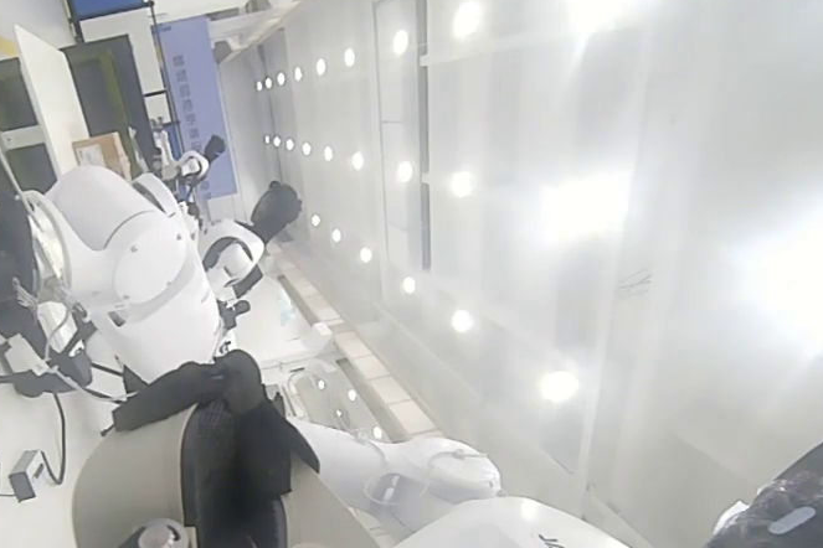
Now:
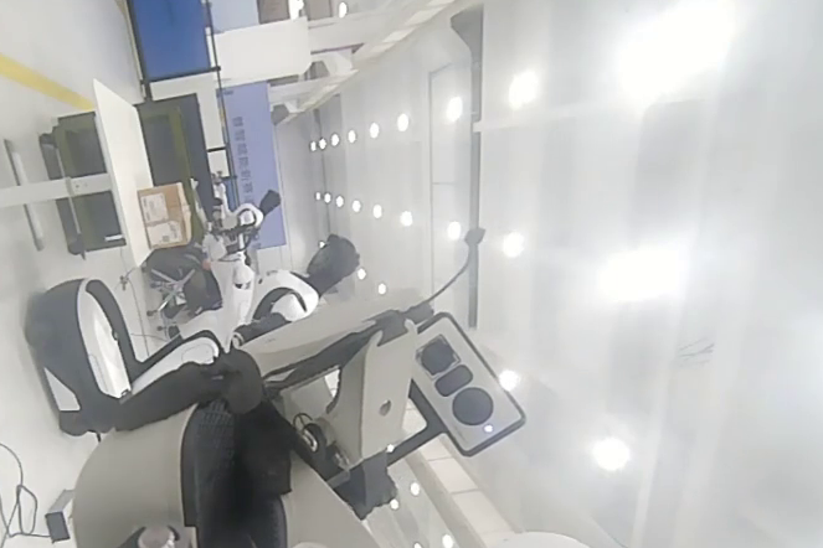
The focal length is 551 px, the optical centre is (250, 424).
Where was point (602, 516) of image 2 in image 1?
[550, 444]
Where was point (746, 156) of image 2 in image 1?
[678, 85]
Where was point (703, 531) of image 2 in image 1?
[639, 450]
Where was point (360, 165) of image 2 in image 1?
[308, 105]
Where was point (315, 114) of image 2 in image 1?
[259, 51]
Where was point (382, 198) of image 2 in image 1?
[332, 140]
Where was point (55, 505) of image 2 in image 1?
[18, 465]
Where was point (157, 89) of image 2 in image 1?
[87, 29]
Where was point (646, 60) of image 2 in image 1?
out of view
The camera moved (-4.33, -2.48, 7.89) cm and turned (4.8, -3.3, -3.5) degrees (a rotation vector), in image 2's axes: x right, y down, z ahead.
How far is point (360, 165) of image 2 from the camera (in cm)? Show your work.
Match in image 1: (308, 105)
Lens distortion: small
With the camera's turn undone = (308, 105) rotated by (-4.8, 3.3, 3.5) degrees = (355, 166)
Shift in x = 355 - 360 = -5 px, too small to triangulate
Depth by eye ≈ 653.0 cm
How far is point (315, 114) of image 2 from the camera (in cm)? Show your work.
Match in image 1: (259, 51)
Lens distortion: small
With the camera's turn undone = (259, 51) rotated by (-4.8, 3.3, 3.5) degrees = (310, 116)
Shift in x = 310 - 315 = -5 px, too small to triangulate
Depth by eye ≈ 644.0 cm
